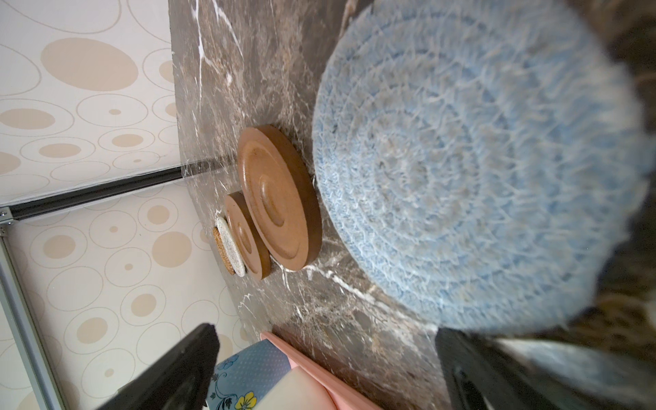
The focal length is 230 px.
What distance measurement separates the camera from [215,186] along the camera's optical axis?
376 mm

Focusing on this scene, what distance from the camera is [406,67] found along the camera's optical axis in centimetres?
6.9

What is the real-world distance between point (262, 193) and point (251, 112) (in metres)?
0.06

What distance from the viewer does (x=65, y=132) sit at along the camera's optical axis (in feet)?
1.44

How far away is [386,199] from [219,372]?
336 mm

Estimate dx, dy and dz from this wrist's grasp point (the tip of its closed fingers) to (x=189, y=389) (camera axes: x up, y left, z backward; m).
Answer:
(-0.010, 0.047, 0.015)

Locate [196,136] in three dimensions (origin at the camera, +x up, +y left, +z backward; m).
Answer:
(0.102, 0.213, -0.373)

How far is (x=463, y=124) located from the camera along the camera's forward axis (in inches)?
2.44

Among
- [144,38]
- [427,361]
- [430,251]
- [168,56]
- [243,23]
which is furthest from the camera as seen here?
[168,56]

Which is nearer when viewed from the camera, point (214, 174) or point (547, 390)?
point (547, 390)

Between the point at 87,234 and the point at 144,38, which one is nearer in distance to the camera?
the point at 144,38

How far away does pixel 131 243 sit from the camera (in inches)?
26.89

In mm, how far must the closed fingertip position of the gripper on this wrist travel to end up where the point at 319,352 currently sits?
162

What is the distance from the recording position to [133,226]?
69.4cm

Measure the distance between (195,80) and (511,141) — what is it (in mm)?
327

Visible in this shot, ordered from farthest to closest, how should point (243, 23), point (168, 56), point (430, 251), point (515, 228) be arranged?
1. point (168, 56)
2. point (243, 23)
3. point (430, 251)
4. point (515, 228)

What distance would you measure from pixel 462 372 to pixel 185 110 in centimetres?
45.5

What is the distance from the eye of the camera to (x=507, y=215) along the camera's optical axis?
0.199ft

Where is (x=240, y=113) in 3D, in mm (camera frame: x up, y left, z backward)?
(73, 76, -199)

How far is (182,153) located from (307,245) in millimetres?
539

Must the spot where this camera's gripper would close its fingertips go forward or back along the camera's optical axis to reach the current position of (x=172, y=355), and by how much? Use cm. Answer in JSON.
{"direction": "back", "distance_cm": 2.2}

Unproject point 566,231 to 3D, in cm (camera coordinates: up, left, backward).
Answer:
(-0.6, -5.5, -5.2)

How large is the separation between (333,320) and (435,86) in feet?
0.55

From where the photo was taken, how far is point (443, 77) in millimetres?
62

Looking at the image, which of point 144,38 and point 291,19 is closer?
point 291,19

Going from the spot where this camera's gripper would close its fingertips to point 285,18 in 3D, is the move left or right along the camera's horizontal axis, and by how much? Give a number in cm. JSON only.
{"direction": "left", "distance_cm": 2.0}

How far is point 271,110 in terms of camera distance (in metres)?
0.15
